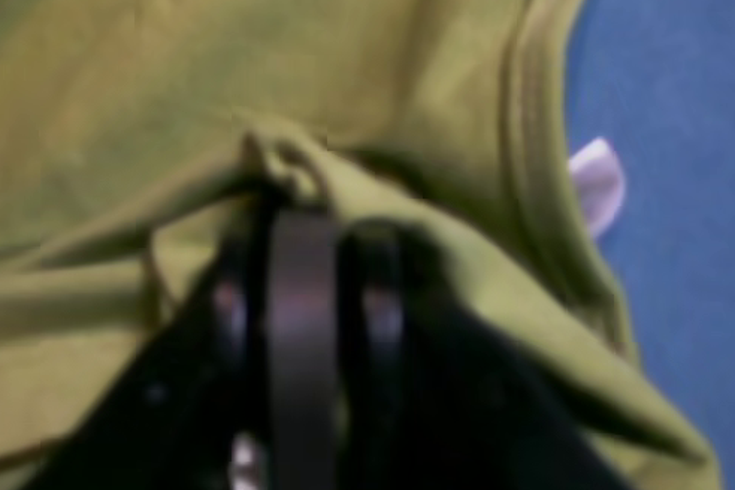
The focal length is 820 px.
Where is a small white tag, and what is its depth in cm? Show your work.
Pixel: (596, 169)
Opposite edges: (588, 144), (611, 224)
Apparent size = √((611 - 588)² + (224 - 144)²) = 83 px
Actual size ≈ 1.4 cm
Distance = focal length × actual size / apparent size = 820 × 1.4 / 83 = 13.8 cm
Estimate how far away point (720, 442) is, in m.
0.132
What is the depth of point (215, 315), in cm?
9.3
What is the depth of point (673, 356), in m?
0.136
